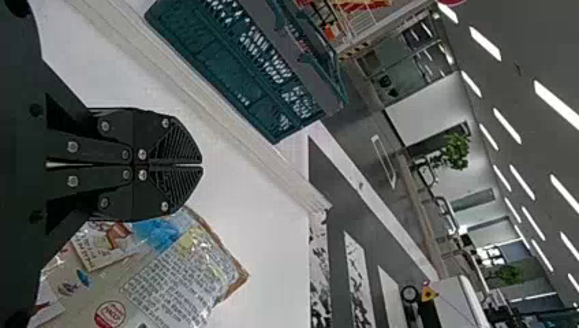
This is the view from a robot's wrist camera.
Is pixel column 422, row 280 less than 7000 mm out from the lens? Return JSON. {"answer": true}
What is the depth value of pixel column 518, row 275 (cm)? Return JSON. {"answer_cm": 1083.9}
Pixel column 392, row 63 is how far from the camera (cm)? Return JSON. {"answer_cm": 730.2}
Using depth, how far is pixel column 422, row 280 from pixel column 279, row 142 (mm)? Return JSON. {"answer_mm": 4834}
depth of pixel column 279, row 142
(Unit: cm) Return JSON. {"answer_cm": 60.1}
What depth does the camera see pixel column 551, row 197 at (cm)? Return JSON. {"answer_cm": 652.4}
